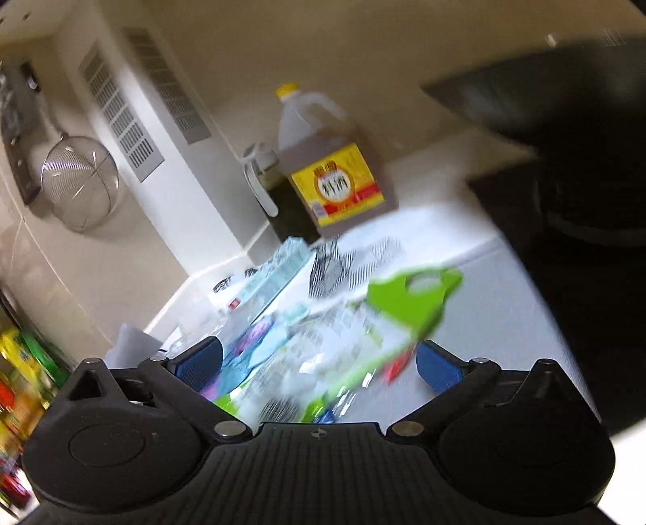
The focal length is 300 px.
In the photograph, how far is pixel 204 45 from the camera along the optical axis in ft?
1.43

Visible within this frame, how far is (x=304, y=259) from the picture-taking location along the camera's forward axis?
1.344 ft

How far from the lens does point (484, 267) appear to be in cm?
22.7

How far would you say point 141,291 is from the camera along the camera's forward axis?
1.485ft

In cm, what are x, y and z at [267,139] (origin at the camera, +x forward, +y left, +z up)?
(52.8, 10.1, 24.4)

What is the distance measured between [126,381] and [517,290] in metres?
0.23

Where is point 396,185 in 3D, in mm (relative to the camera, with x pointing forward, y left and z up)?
(489, -128, 141)

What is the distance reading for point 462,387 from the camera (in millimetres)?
72

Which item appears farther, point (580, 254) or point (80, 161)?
point (80, 161)

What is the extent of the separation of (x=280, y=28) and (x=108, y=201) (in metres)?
0.42

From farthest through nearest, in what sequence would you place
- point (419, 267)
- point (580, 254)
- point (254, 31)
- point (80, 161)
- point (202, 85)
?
1. point (202, 85)
2. point (254, 31)
3. point (80, 161)
4. point (419, 267)
5. point (580, 254)

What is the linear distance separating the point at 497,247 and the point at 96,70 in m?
0.68

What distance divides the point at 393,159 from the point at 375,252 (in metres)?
0.24

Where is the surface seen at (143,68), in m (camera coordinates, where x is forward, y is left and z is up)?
(0.379, 0.314, 0.355)

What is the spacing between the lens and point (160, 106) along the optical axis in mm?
405

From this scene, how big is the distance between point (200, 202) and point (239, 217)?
7.7 cm

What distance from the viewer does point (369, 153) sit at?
420 mm

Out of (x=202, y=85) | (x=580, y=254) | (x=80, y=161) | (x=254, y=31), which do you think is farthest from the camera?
(x=202, y=85)

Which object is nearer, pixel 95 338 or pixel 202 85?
pixel 95 338

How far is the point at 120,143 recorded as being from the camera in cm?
42.7

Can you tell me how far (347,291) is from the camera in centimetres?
31.8

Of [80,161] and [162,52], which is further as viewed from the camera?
[162,52]

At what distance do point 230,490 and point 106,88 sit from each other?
0.62 metres
